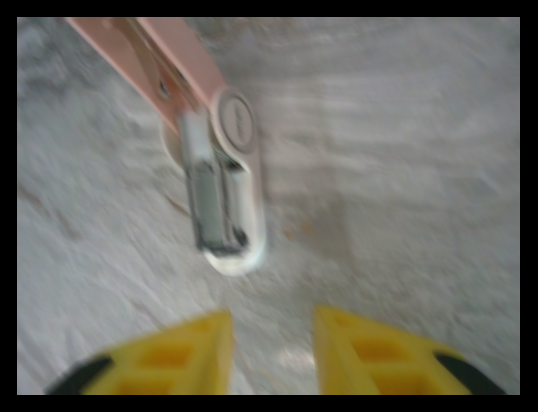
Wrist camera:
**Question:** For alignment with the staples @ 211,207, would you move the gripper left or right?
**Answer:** left

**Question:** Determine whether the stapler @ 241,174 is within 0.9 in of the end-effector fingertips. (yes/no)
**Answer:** no

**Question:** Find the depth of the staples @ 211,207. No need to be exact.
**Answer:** 4 in

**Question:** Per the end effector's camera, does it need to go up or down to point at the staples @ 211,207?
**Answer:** up

